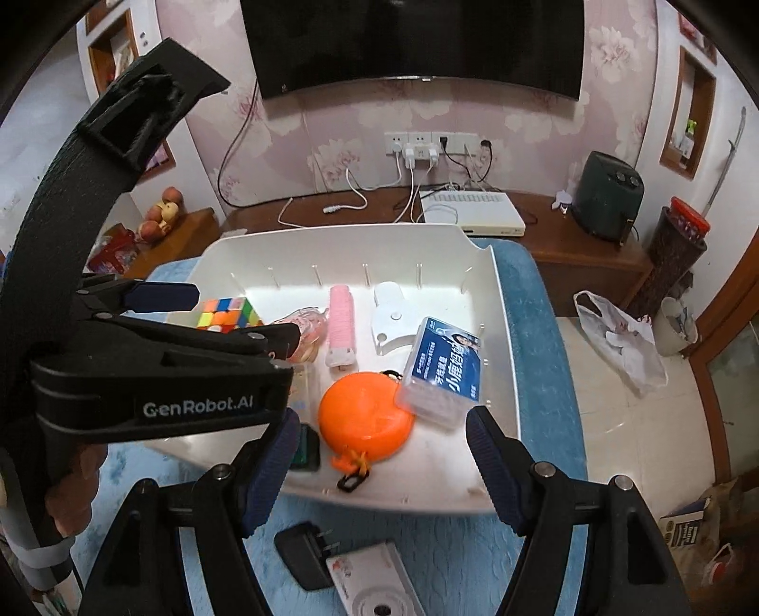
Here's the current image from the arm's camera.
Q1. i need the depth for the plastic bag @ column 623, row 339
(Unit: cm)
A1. 91.4

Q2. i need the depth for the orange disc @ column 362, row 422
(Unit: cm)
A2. 20.9

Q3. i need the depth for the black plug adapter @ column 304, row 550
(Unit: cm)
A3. 17.4

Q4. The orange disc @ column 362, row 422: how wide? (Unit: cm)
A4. 6.1

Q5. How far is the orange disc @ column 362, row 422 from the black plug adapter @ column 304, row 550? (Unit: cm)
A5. 11.7

